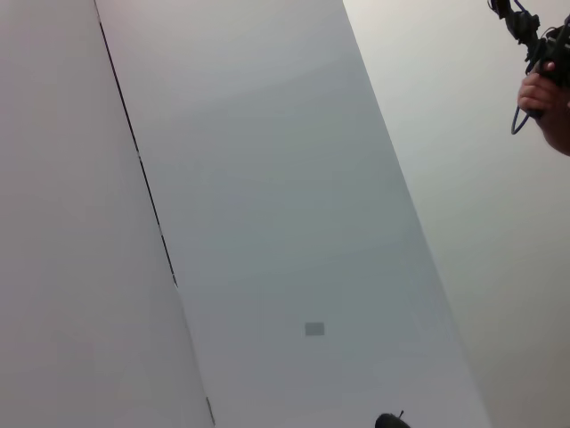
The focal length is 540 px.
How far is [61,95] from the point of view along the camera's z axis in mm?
780

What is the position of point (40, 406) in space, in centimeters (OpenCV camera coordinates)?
(-24.4, 19.4, 56.2)

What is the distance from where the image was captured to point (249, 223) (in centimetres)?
88.8

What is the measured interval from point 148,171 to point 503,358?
50.12 inches

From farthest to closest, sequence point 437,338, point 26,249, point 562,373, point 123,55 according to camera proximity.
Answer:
point 562,373
point 123,55
point 437,338
point 26,249

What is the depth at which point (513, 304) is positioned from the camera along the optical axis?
1.65 metres

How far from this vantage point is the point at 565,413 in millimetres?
1608

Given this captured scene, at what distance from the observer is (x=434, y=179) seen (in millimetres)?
1722

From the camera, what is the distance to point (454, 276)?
5.590 feet

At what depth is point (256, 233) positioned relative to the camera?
884mm

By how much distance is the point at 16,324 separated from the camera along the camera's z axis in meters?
0.56

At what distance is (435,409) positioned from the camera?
81.1 cm

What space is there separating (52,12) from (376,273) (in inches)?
24.96

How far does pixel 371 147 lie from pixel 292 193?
14.5 cm

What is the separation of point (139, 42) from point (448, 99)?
3.617 ft

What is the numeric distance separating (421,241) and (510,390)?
3.541 feet

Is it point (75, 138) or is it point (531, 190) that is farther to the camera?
point (531, 190)

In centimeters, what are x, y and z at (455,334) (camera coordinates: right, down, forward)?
(26.2, 17.5, 81.1)

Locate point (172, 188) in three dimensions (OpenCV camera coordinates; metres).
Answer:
(-0.181, -0.048, 0.920)

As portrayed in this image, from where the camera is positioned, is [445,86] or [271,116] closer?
[271,116]

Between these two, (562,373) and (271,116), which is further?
(562,373)

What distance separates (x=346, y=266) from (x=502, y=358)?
41.65 inches

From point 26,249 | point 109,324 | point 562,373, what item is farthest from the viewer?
point 562,373
